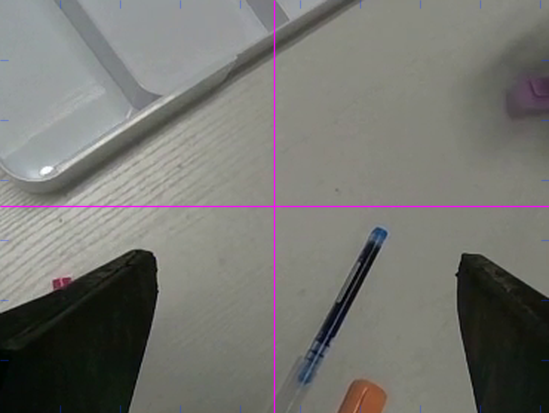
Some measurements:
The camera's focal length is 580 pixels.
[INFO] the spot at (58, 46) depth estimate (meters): 0.344
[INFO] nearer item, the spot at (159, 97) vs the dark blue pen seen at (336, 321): spot at (159, 97)
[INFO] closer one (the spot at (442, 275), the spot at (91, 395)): spot at (91, 395)
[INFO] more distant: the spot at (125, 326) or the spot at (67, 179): spot at (67, 179)
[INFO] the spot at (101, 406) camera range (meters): 0.119
